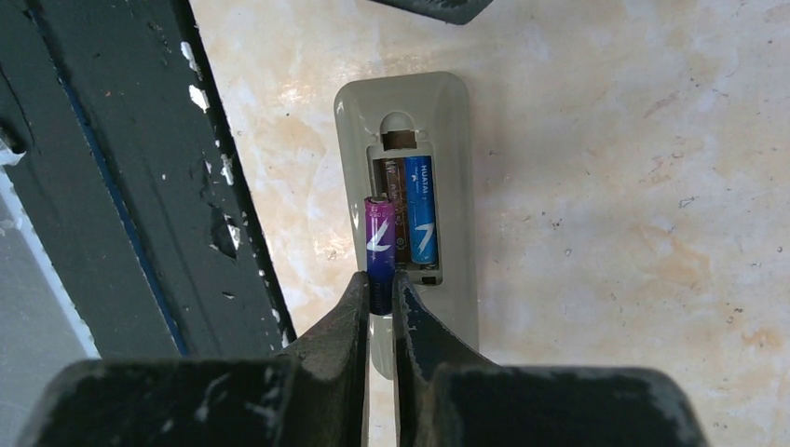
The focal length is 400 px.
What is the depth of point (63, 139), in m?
0.181
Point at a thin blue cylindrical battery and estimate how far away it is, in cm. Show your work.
Position in the image: (418, 169)
Endpoints: (417, 156), (424, 264)
Span in pixels = sqrt((424 - 417)^2 + (264 - 156)^2) = 108 px
True span: about 4.1 cm
Depth = focal length * true span / span in pixels = 400 * 4.1 / 108 = 15.2 cm
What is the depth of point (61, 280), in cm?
21.3
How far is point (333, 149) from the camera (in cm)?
16.9
